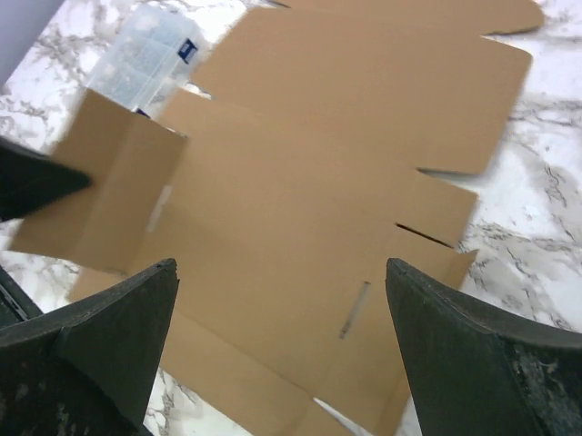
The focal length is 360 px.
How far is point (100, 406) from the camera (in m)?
0.090
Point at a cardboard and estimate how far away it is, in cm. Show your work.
Location: (300, 190)
Edges: (201, 396), (373, 22)
Apparent size = √((373 − 201)² + (396 − 22)²) = 412 px
Real size ≈ 48.3 cm
Depth = focal length × real size ÷ apparent size = 360 × 48.3 ÷ 412 = 42.2 cm
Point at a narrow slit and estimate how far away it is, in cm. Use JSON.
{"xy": [365, 290], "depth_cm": 35.1}
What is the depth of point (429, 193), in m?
0.358
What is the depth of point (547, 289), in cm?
30.1
